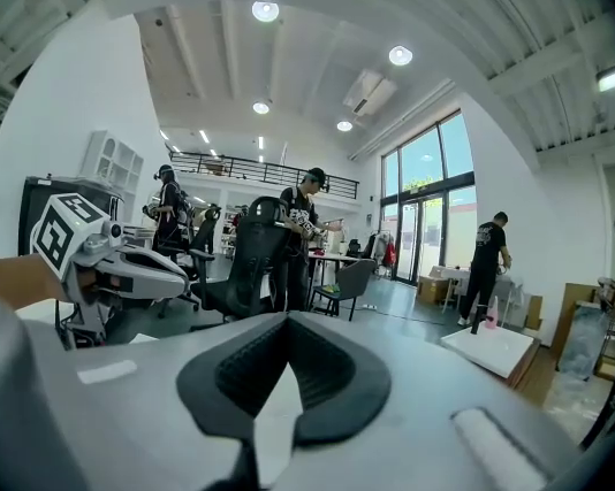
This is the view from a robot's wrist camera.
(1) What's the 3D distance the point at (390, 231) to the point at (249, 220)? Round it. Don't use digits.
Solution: five hundred forty-five centimetres
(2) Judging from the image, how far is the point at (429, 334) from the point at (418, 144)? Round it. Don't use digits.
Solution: five hundred eleven centimetres
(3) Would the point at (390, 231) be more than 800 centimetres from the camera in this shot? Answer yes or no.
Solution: no
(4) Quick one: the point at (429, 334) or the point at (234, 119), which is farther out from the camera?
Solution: the point at (234, 119)
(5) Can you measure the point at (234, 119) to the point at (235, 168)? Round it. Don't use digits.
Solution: one hundred ninety-two centimetres
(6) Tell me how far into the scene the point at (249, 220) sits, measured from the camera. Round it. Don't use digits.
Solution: ninety-one centimetres
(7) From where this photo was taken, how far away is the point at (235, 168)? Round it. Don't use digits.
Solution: five hundred seventy-six centimetres
